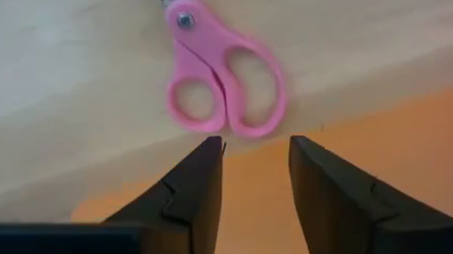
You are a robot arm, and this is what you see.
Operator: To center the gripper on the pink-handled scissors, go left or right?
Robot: left
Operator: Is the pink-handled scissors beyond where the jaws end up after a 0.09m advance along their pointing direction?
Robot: nope
